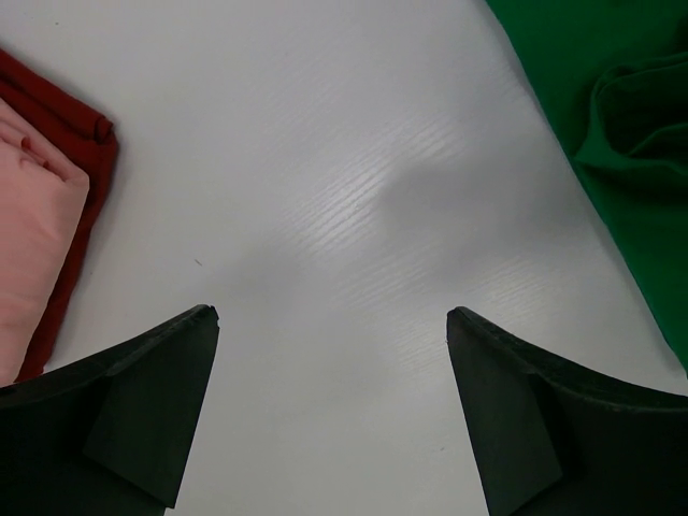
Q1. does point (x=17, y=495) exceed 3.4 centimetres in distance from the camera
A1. Yes.

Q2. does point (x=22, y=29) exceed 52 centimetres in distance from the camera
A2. No.

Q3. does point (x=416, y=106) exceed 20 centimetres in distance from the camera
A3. Yes.

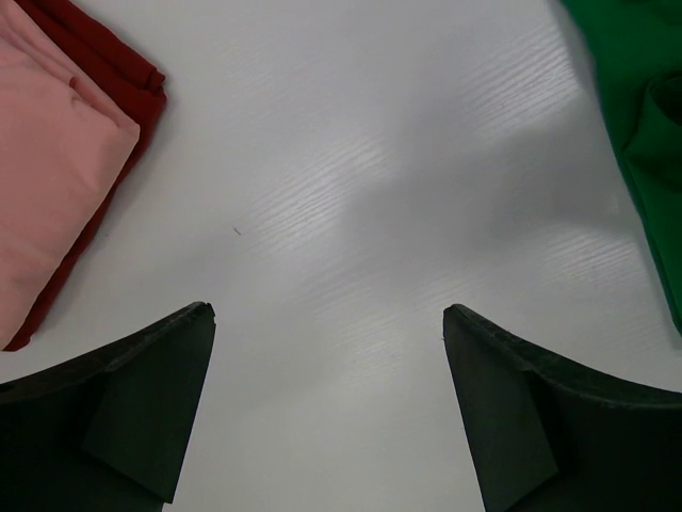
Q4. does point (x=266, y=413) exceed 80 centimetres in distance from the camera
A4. No.

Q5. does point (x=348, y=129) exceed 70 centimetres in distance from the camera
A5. No.

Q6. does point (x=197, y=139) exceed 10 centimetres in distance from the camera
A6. Yes.

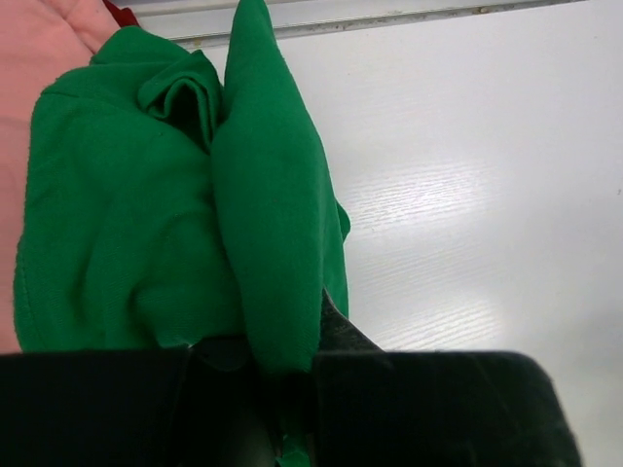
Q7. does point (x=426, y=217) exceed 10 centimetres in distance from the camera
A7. Yes.

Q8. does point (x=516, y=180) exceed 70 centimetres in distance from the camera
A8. No.

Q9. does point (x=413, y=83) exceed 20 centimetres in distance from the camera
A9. Yes.

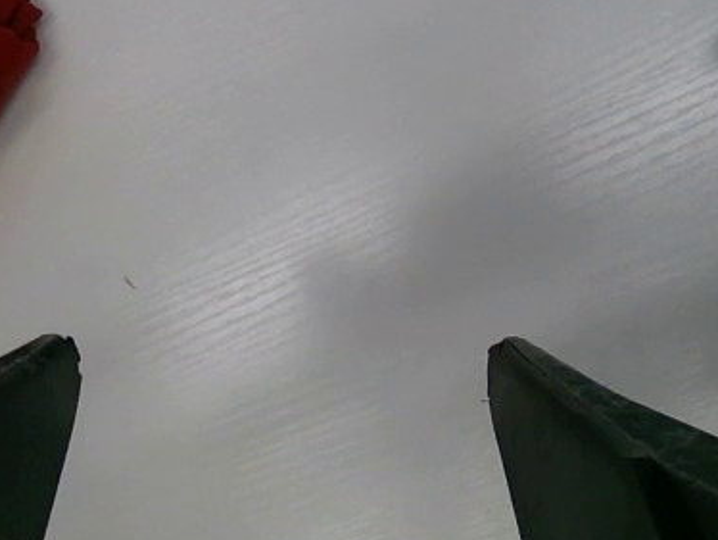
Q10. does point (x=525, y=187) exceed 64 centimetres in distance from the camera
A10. No.

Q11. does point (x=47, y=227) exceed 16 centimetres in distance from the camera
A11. Yes.

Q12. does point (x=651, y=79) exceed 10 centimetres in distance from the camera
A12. Yes.

